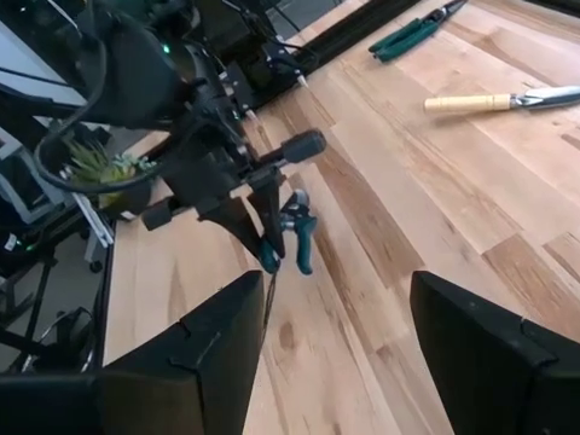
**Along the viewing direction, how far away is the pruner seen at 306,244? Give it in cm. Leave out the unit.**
40

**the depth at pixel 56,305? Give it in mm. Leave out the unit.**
2288

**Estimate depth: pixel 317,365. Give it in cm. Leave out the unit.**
36

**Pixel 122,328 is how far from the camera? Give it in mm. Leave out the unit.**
536

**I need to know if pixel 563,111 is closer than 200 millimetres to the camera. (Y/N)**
N

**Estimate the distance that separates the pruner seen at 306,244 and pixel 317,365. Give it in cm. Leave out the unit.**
12

